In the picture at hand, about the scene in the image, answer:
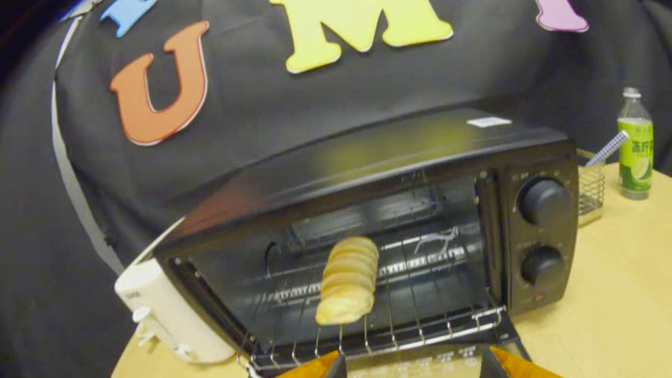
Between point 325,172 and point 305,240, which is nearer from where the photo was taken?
point 325,172

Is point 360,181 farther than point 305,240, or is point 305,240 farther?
point 305,240

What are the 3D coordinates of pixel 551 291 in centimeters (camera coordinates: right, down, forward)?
(17.6, 9.3, 19.1)

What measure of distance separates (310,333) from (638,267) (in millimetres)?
362

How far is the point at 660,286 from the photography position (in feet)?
0.512

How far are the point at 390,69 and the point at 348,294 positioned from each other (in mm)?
512

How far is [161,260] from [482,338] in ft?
0.868

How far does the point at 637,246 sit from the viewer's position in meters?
0.222

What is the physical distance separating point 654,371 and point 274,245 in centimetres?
43.6

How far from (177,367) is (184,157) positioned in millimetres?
480

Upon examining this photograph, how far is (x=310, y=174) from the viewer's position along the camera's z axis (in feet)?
0.751

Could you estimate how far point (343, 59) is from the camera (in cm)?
56.9

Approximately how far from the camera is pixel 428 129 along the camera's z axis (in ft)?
0.910

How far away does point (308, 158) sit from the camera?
0.308 m

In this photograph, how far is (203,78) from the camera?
593 mm

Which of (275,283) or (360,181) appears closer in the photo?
(360,181)

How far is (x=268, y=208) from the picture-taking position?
18.8 centimetres

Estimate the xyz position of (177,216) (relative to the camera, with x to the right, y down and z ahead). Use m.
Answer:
(-0.381, 0.051, 0.652)

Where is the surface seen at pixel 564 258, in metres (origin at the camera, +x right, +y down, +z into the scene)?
(0.171, 0.055, 0.177)

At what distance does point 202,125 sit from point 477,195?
602 millimetres

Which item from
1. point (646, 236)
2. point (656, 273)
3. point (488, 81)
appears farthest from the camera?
point (488, 81)

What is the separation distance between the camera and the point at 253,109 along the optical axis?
59.9 cm

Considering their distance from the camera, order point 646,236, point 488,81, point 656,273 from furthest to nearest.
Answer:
1. point 488,81
2. point 646,236
3. point 656,273
